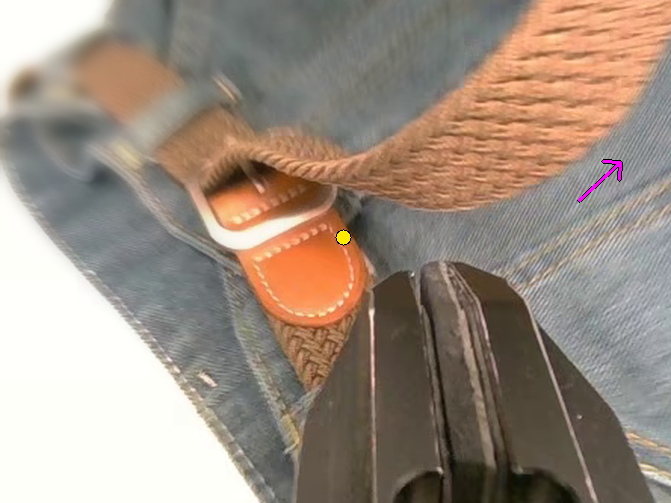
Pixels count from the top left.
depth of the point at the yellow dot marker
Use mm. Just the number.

121

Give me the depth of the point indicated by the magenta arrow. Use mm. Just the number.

121

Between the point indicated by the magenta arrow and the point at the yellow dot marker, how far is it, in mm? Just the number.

59

